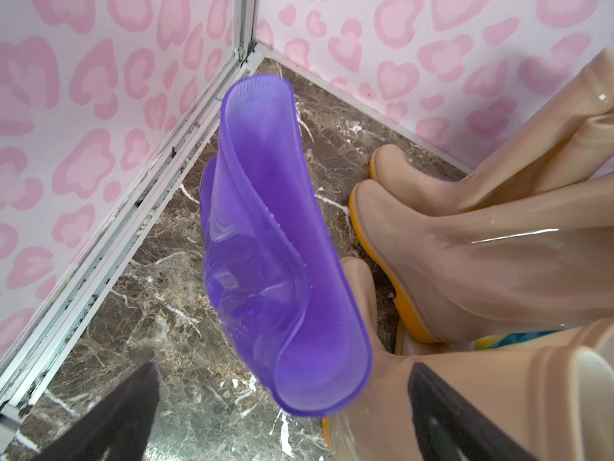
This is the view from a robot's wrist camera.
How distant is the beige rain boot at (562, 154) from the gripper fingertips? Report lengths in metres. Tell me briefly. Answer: The gap is 0.317 meters.
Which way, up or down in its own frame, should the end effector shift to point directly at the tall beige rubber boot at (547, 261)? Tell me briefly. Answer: Move down.
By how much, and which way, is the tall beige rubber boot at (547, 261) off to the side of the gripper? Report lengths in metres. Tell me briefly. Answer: Approximately 0.270 meters to the right.
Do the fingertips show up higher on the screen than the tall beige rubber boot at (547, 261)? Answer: No.
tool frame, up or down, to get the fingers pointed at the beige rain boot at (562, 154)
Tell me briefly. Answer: It's up in the gripper's frame.
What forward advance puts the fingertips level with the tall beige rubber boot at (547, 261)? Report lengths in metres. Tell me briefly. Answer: Something like 0.157 meters.
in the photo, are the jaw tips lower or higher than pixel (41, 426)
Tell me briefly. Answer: In the photo, the jaw tips appear higher than pixel (41, 426).
